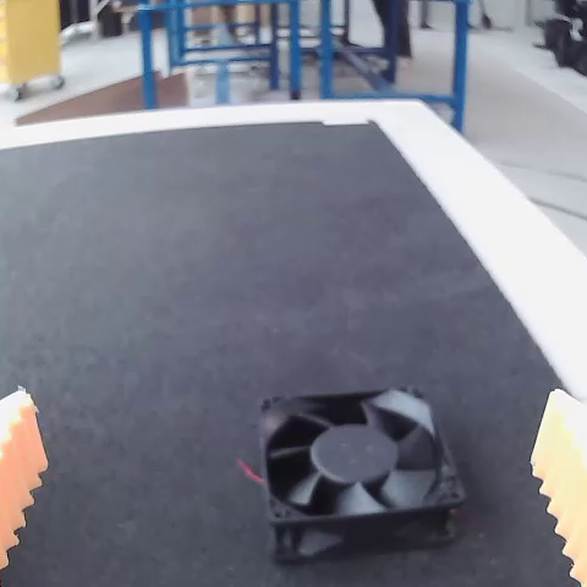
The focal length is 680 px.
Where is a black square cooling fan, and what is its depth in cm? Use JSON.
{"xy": [361, 467], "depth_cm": 31.9}
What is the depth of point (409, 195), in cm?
70.4
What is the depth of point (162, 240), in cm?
61.5
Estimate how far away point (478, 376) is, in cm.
42.9
